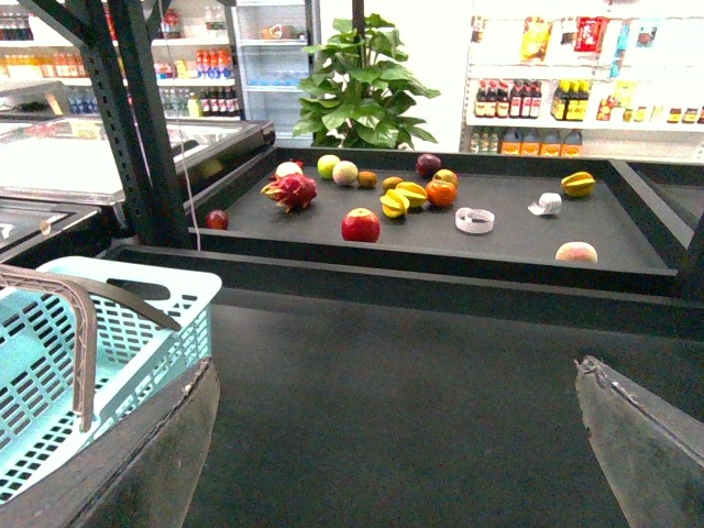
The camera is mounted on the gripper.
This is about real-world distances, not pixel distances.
<question>What is the Euclidean distance between point (x=308, y=234) and point (x=431, y=417)?</question>
<answer>around 61.2 centimetres</answer>
<question>Less than 200 centimetres between the lens and point (x=406, y=242)?</question>
<answer>yes</answer>
<question>What's the camera's distance to point (x=593, y=220)?</question>
<answer>around 109.5 centimetres</answer>
<question>How much more distant than point (x=431, y=417) is point (x=518, y=241)?</question>
<answer>around 43.0 centimetres</answer>
<question>How far off is point (x=343, y=413) from point (x=518, y=241)?</question>
<answer>around 64.1 centimetres</answer>
<question>i need the depth for point (x=343, y=413)</question>
<answer>around 60.8 centimetres</answer>
<question>What depth does the camera see point (x=308, y=234) at?</question>
<answer>around 109.3 centimetres</answer>
<question>the depth at point (x=620, y=233)?</question>
<answer>around 103.7 centimetres</answer>
